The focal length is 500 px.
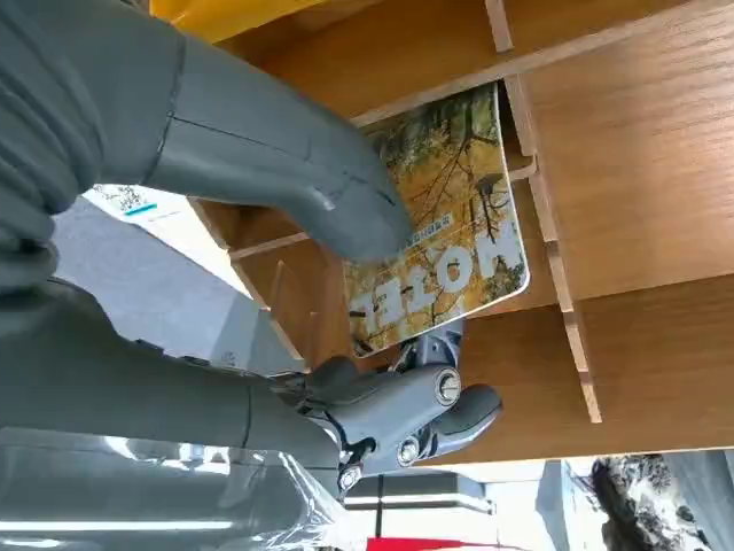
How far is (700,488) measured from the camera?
1.868 feet

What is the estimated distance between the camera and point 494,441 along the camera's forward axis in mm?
220

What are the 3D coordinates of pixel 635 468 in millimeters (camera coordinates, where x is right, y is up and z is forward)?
(374, -269, 662)

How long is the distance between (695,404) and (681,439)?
15 millimetres

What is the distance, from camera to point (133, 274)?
1.629 m

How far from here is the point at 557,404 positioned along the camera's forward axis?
215 mm

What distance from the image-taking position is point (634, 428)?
19.5 cm

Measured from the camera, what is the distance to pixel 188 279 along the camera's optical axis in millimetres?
1683

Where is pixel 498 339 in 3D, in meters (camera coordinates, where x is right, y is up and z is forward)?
(0.066, -0.032, 0.244)

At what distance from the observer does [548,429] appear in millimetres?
211

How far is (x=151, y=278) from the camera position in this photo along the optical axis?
165.0 cm

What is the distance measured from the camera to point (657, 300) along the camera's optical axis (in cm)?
21.7

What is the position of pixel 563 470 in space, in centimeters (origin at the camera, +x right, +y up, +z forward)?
(120.6, -119.2, 295.1)

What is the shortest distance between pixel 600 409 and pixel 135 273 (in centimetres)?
165.4
